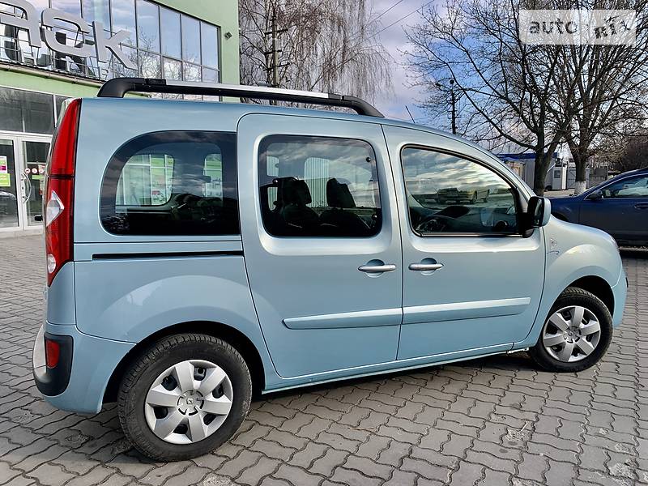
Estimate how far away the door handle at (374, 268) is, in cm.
267.0
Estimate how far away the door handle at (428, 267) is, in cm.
281.0
